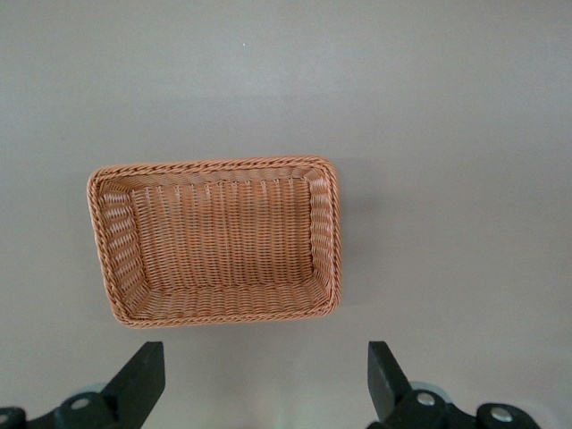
Tell me the distance from the camera to pixel column 321, row 37. Answer in meters.
0.489 meters
For this image, determine the depth of pixel column 363, row 131. Answer in meters.
0.523 meters
How far apart, point to point, are pixel column 421, row 78 and pixel column 189, row 334 in meters?
0.554 meters
